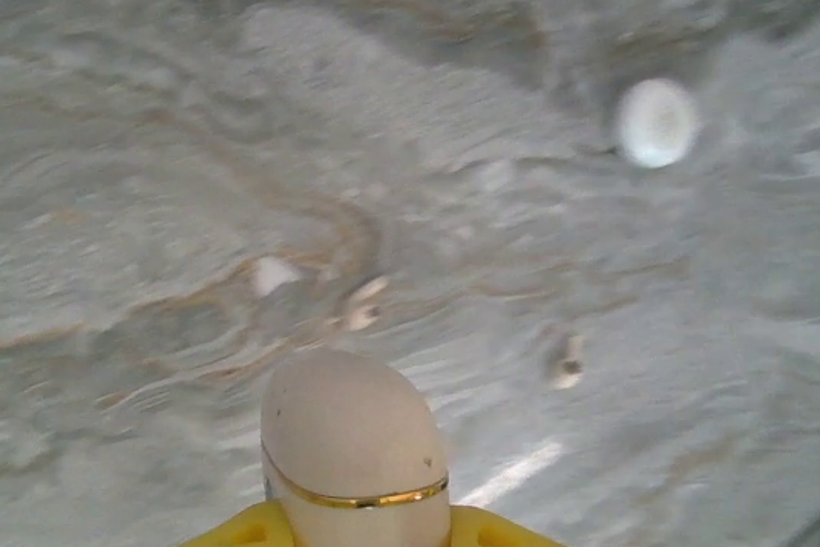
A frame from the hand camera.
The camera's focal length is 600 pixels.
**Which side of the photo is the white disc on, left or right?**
Right.

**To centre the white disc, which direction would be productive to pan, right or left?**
Right.

